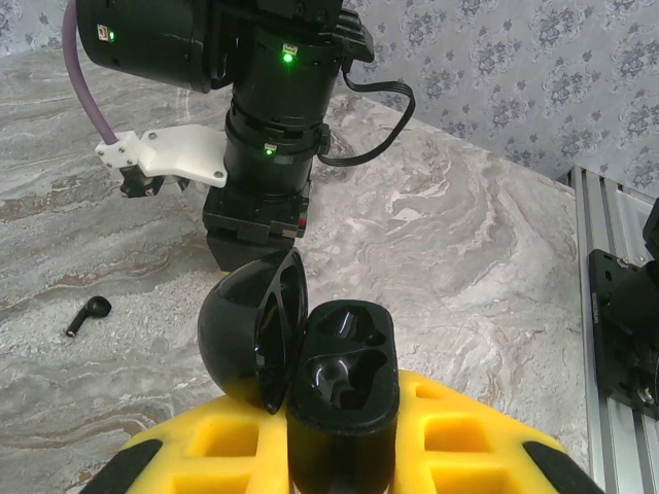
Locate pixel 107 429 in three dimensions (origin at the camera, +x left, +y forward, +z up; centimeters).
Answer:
(13.6, 24.0, -10.9)

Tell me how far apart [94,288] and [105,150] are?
11.4cm

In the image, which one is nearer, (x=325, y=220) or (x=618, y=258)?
(x=325, y=220)

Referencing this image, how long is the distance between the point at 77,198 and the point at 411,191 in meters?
0.345

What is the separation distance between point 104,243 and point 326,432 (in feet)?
1.078

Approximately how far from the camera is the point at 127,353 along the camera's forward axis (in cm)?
27.4

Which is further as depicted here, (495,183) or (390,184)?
(495,183)

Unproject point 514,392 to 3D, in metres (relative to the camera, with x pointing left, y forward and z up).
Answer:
(-0.145, 0.325, -0.117)

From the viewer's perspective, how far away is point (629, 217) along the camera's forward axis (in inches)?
22.20

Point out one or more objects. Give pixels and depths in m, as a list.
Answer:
- charging case [340,390]: 0.077 m

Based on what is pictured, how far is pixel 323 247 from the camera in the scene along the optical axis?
386mm

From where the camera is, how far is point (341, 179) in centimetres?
46.6

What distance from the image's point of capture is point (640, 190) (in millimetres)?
623

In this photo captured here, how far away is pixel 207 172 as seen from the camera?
260 mm

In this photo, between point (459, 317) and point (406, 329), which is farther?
point (459, 317)

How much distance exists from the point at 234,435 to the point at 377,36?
68.8 cm

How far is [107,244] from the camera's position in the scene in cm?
33.0

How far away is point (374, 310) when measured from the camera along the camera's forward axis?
0.322 ft
